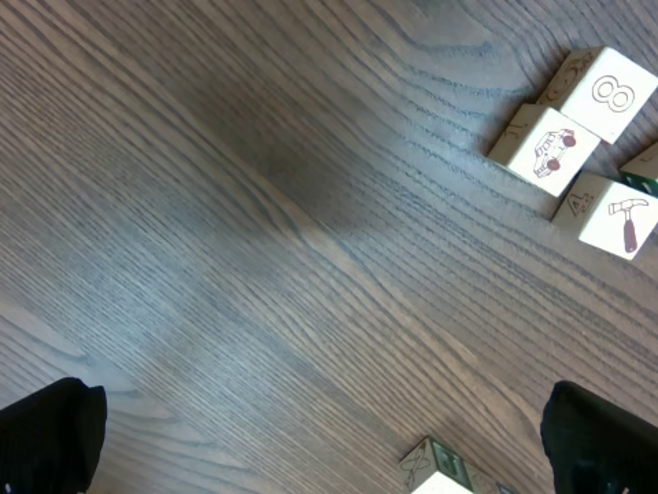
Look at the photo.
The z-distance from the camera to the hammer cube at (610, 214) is 20.7 centimeters.
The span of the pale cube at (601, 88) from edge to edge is 3.7 centimeters.
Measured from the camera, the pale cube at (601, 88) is 18.8 centimeters away.
